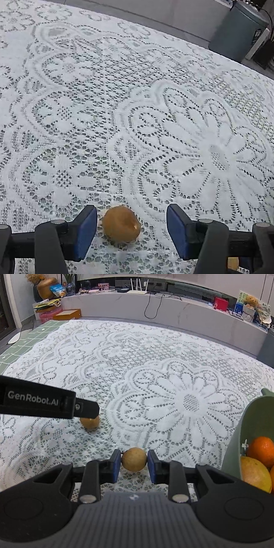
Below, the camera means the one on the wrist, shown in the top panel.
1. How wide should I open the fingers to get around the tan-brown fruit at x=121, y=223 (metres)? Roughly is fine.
0.03
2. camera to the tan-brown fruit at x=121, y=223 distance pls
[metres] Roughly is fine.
0.18
